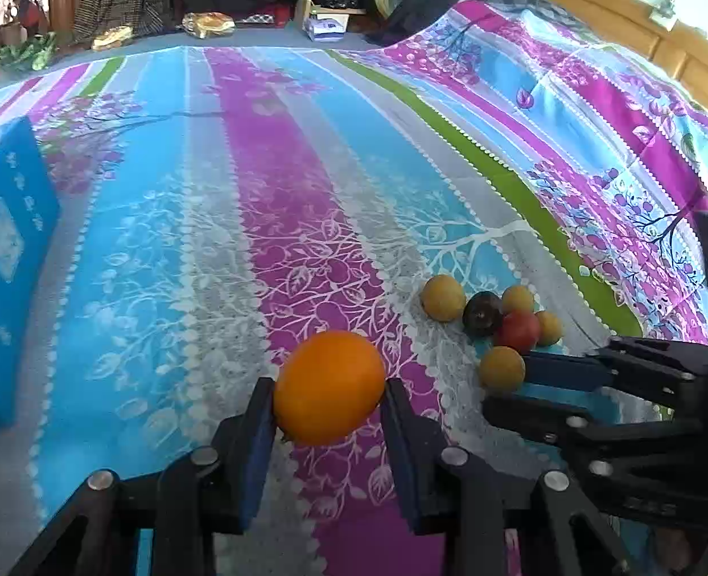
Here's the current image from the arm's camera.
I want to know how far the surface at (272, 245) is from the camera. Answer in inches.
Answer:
Its depth is about 8.1 inches.
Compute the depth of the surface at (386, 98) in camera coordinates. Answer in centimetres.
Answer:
About 43.7 centimetres.
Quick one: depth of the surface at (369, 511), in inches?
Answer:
That's 4.7 inches.
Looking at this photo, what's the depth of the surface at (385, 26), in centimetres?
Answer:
I'd estimate 75.3 centimetres.
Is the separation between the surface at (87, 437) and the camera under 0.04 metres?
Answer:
No.
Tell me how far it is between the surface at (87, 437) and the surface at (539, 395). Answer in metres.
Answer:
My estimate is 0.227 metres.
